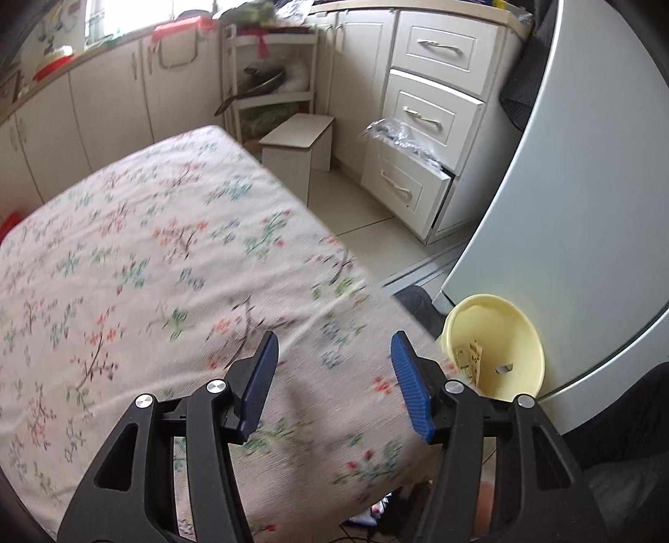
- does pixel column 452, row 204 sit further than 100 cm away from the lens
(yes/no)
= no
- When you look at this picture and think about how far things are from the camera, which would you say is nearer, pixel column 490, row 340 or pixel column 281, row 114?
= pixel column 490, row 340
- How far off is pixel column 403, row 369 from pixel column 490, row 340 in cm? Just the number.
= 44.5
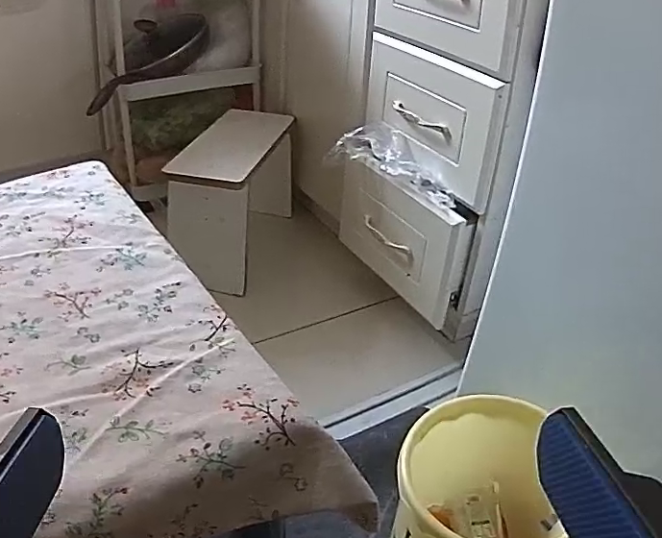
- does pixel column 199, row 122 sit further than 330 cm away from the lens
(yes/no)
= no
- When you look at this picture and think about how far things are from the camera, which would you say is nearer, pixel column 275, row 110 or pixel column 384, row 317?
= pixel column 384, row 317
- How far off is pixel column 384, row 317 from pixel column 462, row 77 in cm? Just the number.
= 50.9
